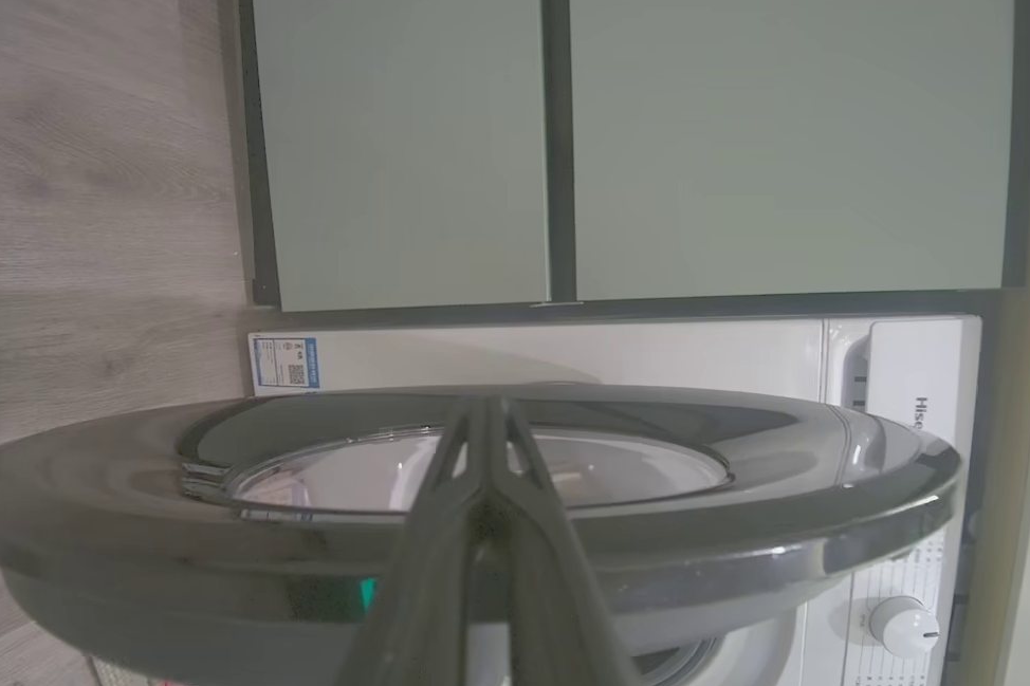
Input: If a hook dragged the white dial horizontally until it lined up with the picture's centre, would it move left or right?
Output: Left.
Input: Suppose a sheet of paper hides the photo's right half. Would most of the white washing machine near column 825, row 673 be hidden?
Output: Yes.
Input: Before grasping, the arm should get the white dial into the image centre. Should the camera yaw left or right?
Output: Right.
